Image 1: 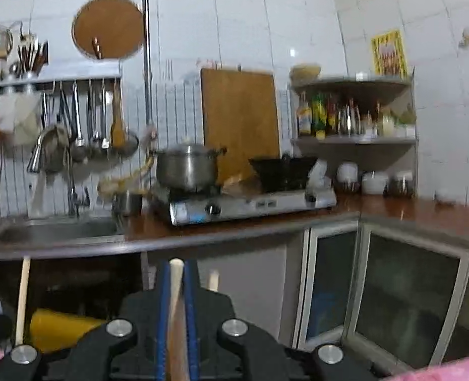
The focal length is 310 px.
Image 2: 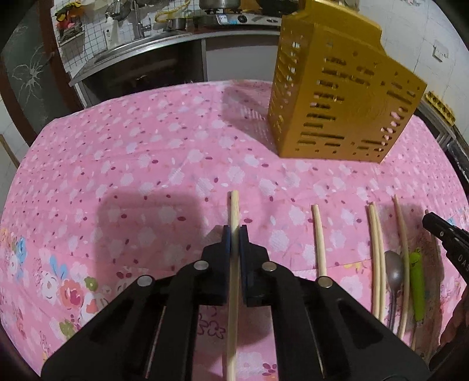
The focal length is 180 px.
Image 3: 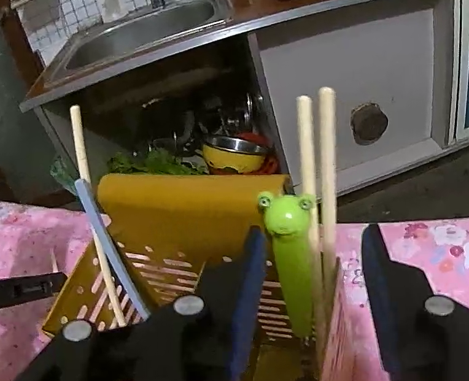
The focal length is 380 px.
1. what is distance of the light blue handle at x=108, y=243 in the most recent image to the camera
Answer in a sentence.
In camera coordinates, the light blue handle at x=108, y=243 in the most recent image has a depth of 22 cm.
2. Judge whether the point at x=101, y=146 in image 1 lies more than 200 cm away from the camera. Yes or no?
no
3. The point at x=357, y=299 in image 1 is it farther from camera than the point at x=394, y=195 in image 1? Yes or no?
no
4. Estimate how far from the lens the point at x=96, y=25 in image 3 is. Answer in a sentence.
The range from the camera to the point at x=96, y=25 in image 3 is 123 cm.
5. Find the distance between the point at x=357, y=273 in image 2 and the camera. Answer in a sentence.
Along the camera's viewing axis, the point at x=357, y=273 in image 2 is 11 cm out.
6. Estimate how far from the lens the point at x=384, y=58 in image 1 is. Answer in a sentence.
The camera sees the point at x=384, y=58 in image 1 at a depth of 162 cm.
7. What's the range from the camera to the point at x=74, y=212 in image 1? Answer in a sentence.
Relative to the camera, the point at x=74, y=212 in image 1 sits at a depth of 118 cm.
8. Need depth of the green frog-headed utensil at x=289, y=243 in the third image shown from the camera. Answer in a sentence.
The green frog-headed utensil at x=289, y=243 in the third image shown sits 15 cm from the camera.
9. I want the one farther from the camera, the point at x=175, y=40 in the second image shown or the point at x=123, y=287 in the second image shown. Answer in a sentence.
Looking at the point at x=175, y=40 in the second image shown and the point at x=123, y=287 in the second image shown, the one further back is the point at x=175, y=40 in the second image shown.
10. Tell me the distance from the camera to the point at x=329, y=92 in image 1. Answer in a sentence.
Measured from the camera, the point at x=329, y=92 in image 1 is 164 cm away.
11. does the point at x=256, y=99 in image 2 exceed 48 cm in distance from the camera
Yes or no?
no
